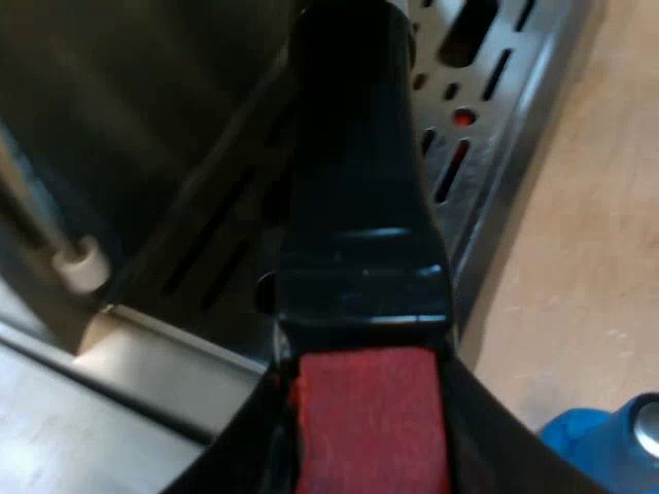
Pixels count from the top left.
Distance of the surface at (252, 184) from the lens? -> approx. 10.3 inches
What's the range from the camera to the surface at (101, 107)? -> approx. 7.7 inches
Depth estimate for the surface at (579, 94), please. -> approx. 14.5 inches
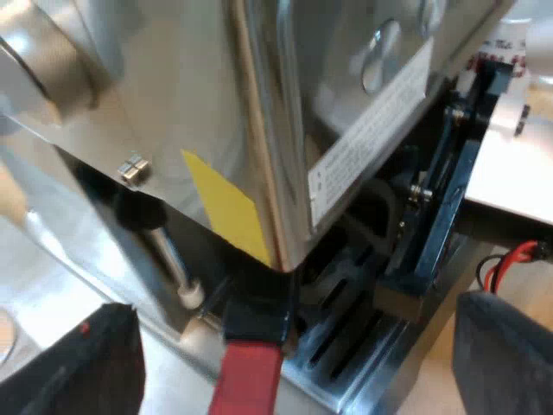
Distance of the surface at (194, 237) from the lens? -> approx. 12.3 inches
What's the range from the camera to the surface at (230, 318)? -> approx. 6.8 inches
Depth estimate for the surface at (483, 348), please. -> approx. 4.1 inches
